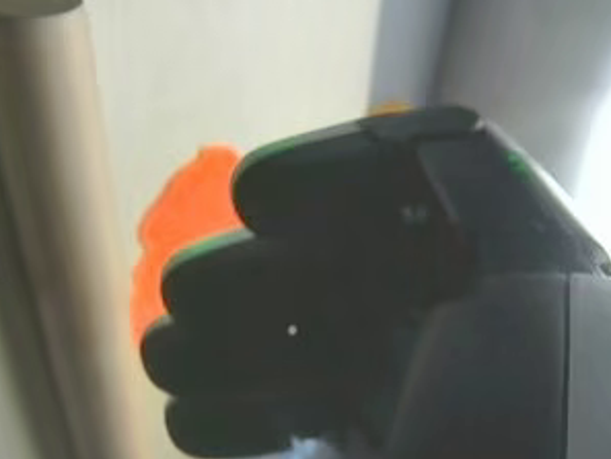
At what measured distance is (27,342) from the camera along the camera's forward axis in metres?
0.244

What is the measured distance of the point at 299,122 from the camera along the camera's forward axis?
0.305m

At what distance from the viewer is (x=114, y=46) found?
218mm

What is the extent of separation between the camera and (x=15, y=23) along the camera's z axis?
7.08 inches

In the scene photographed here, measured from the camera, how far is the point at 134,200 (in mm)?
252

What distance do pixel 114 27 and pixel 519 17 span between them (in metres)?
0.249

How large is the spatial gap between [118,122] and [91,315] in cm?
6.3

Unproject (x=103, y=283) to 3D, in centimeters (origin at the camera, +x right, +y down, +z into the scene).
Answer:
(-6.3, 1.8, 23.1)

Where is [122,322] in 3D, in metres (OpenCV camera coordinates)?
(-0.063, 0.033, 0.247)

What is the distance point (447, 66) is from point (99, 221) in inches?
9.59

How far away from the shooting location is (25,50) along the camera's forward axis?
0.184 metres

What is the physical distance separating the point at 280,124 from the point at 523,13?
17.5 cm

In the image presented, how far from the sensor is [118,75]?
0.224 meters

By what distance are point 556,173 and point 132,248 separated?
263mm

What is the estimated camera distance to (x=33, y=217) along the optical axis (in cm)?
21.5

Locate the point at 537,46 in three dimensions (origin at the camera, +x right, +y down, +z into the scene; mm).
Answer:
(132, -105, 381)

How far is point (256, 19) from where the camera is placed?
258mm
